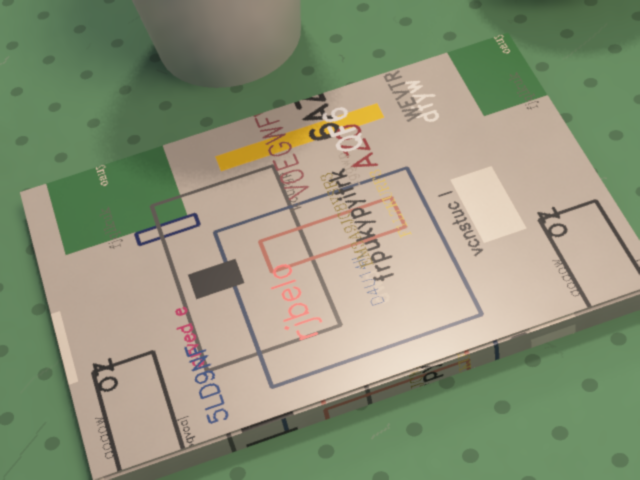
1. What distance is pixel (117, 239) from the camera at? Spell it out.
fifty centimetres
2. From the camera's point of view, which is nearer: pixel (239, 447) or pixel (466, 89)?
pixel (239, 447)
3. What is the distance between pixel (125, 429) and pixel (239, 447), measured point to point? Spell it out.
four centimetres
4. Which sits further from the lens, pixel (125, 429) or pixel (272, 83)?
pixel (272, 83)
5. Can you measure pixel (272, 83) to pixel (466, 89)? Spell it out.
eight centimetres
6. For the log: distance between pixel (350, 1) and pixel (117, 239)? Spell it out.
fifteen centimetres
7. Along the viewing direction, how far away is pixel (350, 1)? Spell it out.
fifty-eight centimetres
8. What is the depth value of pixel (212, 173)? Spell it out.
fifty-two centimetres
